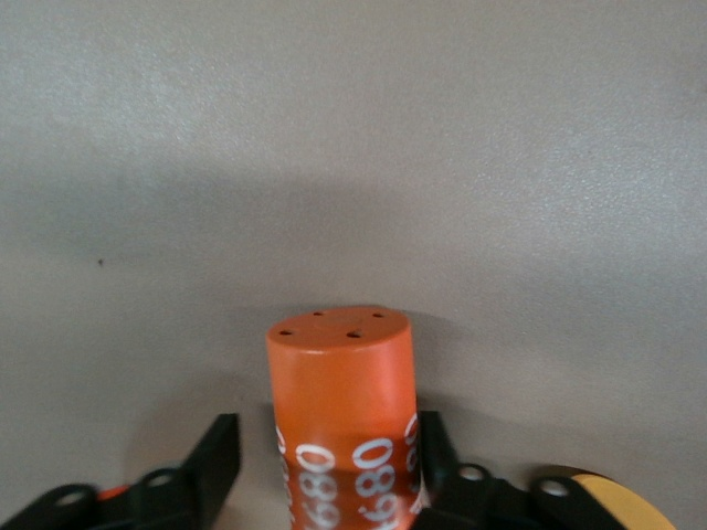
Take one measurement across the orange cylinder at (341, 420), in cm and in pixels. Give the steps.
Physical size ~ 4.3 cm
Endpoints: (276, 426), (415, 415)
Size in pixels = sqrt((415 - 276)**2 + (426 - 415)**2) = 139 px
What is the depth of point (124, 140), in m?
0.150
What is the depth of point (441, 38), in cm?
13.7
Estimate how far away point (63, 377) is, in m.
0.168
